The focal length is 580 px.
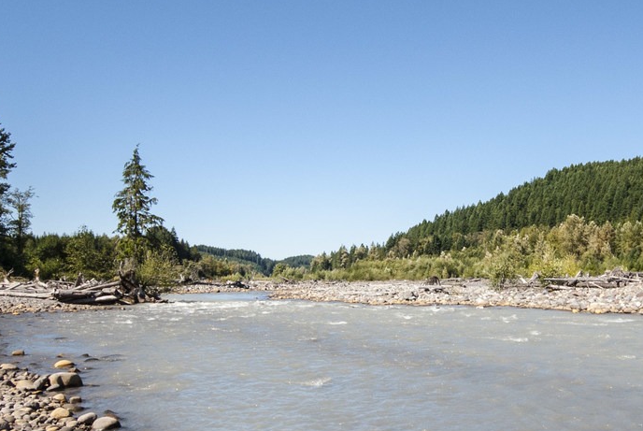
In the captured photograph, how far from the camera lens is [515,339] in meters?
15.8

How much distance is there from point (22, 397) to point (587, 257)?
176ft

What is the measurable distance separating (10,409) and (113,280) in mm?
33159

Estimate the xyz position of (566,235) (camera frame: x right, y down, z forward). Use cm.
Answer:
(3363, 296, 7306)

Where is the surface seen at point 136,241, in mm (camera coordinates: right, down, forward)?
(-14335, 2798, 52623)

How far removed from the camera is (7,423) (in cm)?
777

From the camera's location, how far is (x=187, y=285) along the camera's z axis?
6680 centimetres

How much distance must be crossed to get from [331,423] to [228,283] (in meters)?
67.0

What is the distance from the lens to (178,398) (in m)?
9.91

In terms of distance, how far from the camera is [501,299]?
31858 millimetres

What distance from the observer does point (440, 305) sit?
31.9m

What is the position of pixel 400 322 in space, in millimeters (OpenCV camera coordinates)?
(3396, 4440, 22756)

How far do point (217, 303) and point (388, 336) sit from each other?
2248 centimetres

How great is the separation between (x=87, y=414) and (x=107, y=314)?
21402mm

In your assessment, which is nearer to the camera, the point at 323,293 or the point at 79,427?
the point at 79,427

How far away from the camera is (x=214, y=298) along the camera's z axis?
46420 mm

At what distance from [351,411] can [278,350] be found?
7557 millimetres

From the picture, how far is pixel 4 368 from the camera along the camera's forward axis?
40.7 ft

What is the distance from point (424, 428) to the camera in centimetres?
740
